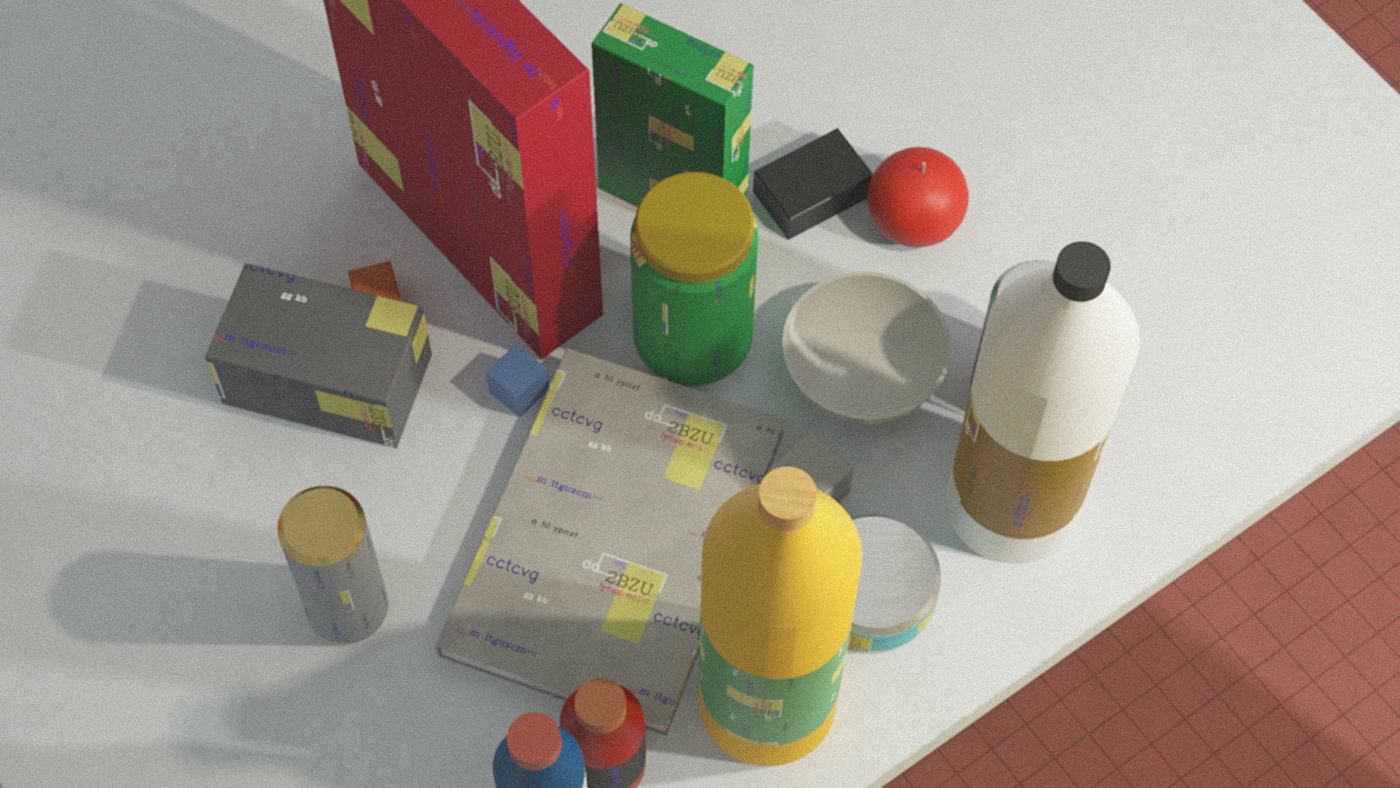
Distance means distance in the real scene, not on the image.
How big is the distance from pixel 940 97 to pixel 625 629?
1.571 feet

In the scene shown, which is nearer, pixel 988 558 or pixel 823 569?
pixel 823 569

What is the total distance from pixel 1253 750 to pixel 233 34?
47.33 inches

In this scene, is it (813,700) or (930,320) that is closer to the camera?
(813,700)

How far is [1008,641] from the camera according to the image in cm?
152.6

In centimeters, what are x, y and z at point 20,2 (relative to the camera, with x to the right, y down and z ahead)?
(-50.4, -29.0, 175.3)

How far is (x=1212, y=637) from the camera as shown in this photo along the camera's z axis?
2.343m

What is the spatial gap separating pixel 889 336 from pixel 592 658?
1.023 feet

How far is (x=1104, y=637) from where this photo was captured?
7.683 ft

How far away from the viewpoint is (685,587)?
1.520 m

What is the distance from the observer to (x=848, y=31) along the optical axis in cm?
174.7

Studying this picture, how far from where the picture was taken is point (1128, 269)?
5.430 feet

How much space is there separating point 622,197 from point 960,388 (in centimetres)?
27.6

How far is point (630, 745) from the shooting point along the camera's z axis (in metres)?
1.407

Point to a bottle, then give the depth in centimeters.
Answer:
(1041, 407), 135.6 centimeters

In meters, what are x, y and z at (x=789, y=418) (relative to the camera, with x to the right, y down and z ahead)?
(0.061, 0.017, 1.599)

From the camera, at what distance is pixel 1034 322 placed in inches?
52.27

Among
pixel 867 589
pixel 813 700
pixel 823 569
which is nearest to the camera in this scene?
pixel 823 569
